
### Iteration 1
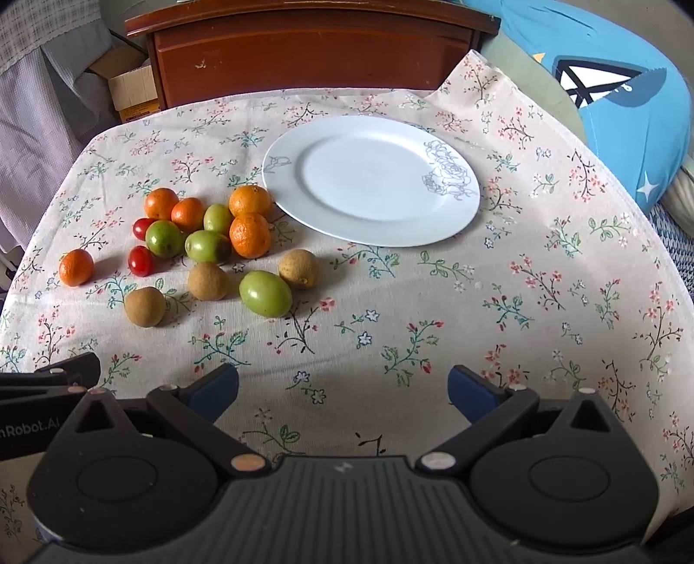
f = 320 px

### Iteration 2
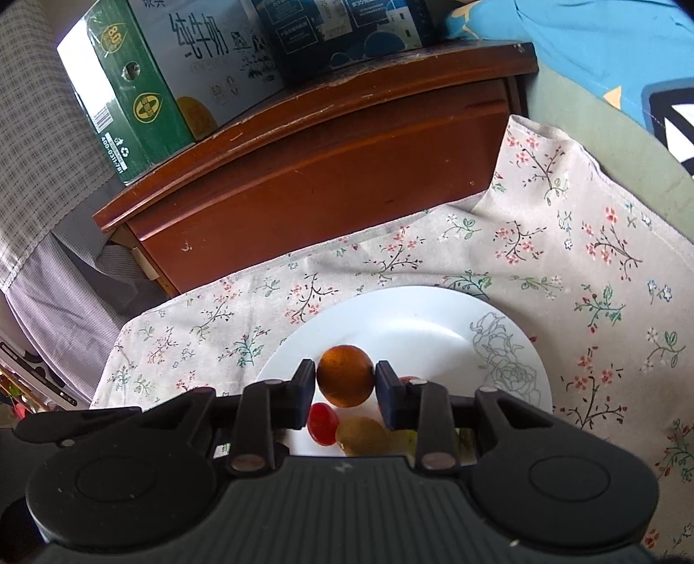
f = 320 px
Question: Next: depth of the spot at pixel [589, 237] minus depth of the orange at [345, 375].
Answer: 4.8 centimetres

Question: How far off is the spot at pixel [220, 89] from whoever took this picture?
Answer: 28.7 centimetres

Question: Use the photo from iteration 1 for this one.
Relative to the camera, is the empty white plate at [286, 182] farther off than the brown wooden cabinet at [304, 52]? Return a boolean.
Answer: False

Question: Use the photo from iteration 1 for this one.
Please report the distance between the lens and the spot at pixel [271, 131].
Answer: 33.9 centimetres

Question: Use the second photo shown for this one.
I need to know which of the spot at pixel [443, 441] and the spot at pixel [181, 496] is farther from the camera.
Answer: The spot at pixel [443, 441]

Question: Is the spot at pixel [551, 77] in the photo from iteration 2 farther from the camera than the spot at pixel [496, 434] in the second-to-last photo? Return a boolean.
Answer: True

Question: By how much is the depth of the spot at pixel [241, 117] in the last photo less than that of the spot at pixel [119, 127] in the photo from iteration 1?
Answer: 8.0 centimetres

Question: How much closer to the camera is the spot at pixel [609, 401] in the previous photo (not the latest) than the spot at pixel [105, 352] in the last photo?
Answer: 34.3 centimetres

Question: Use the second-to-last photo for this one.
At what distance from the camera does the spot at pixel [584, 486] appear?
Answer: 3.9 centimetres

